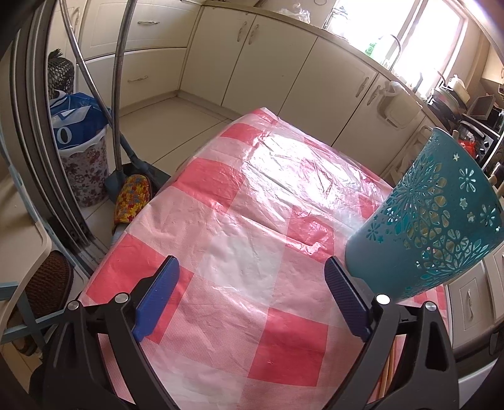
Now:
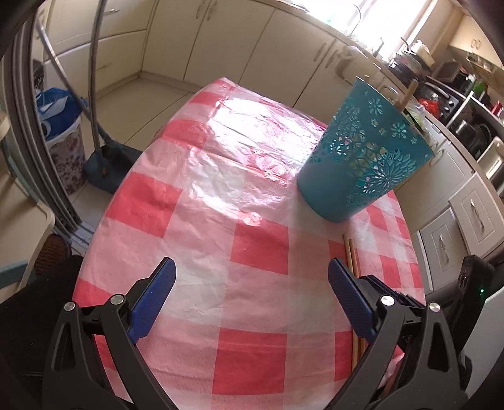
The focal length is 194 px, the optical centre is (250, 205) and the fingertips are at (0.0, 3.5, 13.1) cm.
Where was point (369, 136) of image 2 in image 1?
[453, 221]
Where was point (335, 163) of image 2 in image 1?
[403, 249]
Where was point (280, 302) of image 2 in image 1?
out of view
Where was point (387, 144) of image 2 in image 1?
[471, 233]
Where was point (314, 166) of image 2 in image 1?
[372, 244]
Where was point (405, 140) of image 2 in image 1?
[491, 229]
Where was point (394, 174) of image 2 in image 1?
[465, 265]
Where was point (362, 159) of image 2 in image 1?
[438, 249]
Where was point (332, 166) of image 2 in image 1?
[398, 251]
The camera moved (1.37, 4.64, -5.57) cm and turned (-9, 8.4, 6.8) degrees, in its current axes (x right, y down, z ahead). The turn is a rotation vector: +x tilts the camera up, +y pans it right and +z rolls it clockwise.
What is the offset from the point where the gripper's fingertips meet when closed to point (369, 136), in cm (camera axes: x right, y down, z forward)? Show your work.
In image 1: (453, 221)
Lens distortion: too large to triangulate
Estimated depth: about 15.0 cm
Right of the camera: about 11.1 cm
Down from the camera: about -6.5 cm
Offset = (right, down, depth) - fingertips = (11.1, -6.5, 15.0) - (0.0, 3.5, 13.1) = (11.1, -10.0, 1.9) cm
Would closing now pinch that exact spot? no
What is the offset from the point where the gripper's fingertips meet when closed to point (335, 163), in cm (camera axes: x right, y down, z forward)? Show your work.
In image 1: (403, 249)
Lens distortion: too large to triangulate
Estimated depth: about 19.2 cm
Right of the camera: about 9.2 cm
Down from the camera: about -4.5 cm
Offset = (right, down, depth) - fingertips = (9.2, -4.5, 19.2) - (0.0, 3.5, 13.1) = (9.2, -8.0, 6.1) cm
Would closing now pinch that exact spot? no
